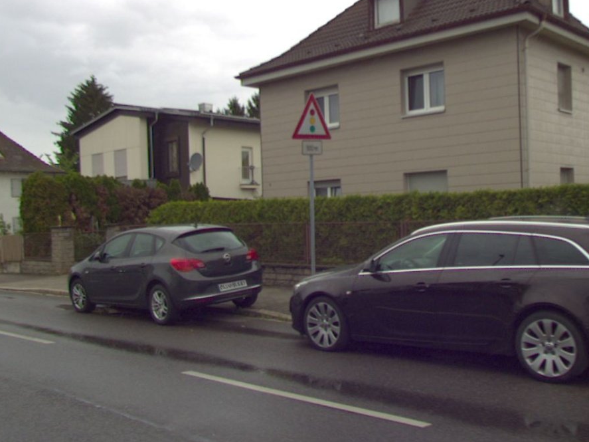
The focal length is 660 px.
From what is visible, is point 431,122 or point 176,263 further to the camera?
point 431,122

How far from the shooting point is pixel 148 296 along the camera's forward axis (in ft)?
34.6

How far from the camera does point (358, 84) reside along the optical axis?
19.7 meters

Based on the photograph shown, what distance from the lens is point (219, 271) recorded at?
10298mm

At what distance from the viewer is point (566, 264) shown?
597 cm

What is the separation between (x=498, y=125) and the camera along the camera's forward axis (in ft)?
54.0

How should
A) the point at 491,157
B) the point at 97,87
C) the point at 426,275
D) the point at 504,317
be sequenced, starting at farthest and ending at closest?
the point at 97,87 > the point at 491,157 > the point at 426,275 > the point at 504,317

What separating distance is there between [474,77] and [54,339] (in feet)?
49.8

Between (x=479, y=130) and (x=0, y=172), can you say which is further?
(x=0, y=172)

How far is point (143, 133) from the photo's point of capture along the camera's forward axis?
35183mm

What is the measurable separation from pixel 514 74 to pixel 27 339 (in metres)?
16.9

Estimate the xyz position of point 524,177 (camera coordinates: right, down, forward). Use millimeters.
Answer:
(5727, -1058, 16118)

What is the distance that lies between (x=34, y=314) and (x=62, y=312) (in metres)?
0.49

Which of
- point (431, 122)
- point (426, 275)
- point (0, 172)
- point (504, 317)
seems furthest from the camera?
point (0, 172)

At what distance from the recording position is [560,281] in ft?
19.4

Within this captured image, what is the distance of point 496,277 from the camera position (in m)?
6.38

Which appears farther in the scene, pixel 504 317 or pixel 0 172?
pixel 0 172

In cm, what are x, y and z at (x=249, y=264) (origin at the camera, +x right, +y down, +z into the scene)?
(-71, 68, 1071)

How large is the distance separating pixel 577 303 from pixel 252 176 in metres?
31.9

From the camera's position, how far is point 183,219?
1705 cm

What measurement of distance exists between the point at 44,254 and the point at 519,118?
15.3 m

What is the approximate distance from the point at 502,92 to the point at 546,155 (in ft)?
7.00

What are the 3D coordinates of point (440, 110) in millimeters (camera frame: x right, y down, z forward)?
(4038, -2961, 17973)
